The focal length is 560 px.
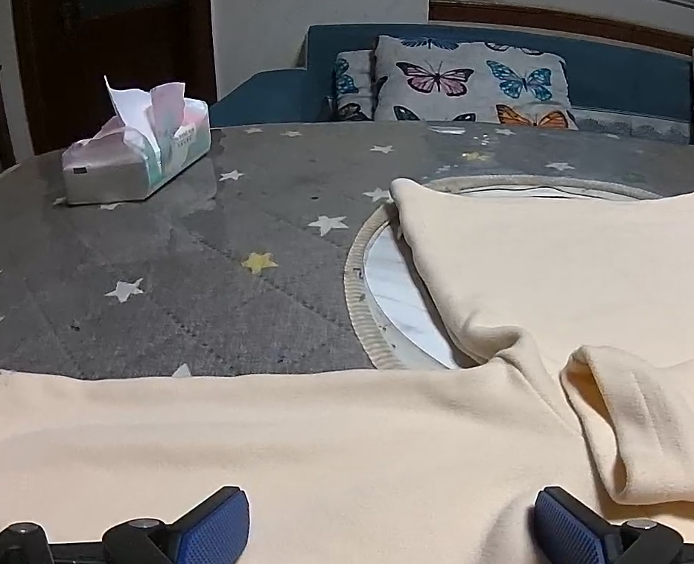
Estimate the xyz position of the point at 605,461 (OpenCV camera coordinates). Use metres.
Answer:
(0.082, 0.056, 0.156)

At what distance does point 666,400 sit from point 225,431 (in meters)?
0.151

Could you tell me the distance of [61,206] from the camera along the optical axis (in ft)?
1.405

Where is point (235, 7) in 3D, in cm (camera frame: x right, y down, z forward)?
(-41.7, -101.6, 183.0)

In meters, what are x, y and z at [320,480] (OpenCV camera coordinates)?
(-0.009, 0.061, 0.164)

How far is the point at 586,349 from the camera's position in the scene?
18.9cm

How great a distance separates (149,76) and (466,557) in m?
2.334

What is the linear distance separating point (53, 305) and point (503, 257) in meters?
0.253

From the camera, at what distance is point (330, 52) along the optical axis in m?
1.755

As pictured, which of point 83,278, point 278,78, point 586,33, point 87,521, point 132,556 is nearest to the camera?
point 132,556

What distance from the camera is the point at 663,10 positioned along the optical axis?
208.8 centimetres

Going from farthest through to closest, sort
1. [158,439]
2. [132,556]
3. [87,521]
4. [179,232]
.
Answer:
[179,232] > [158,439] > [87,521] > [132,556]

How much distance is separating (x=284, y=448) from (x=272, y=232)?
0.190m

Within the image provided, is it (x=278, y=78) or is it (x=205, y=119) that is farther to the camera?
(x=278, y=78)

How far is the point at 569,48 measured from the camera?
1648mm

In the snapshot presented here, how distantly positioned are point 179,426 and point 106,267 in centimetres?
16.9

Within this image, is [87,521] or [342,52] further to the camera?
[342,52]

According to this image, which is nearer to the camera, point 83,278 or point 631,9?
point 83,278

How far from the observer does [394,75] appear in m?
1.544

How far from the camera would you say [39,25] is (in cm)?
188.2

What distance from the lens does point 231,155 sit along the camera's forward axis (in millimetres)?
499

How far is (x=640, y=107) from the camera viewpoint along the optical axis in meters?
1.711

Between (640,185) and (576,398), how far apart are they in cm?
32.0
